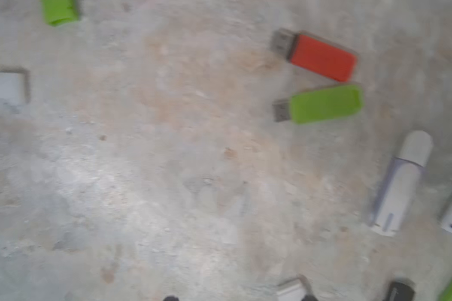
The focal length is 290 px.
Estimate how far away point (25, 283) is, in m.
0.218
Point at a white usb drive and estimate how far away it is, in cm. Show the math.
Location: (407, 165)
Endpoints: (380, 233), (421, 131)
Size in pixels = sqrt((421 - 380)**2 + (233 - 131)**2) = 110 px
True size ~ 6.8 cm
Distance = focal length * true size / size in pixels = 290 * 6.8 / 110 = 17.9 cm
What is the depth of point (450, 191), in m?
0.197
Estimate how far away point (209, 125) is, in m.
0.199
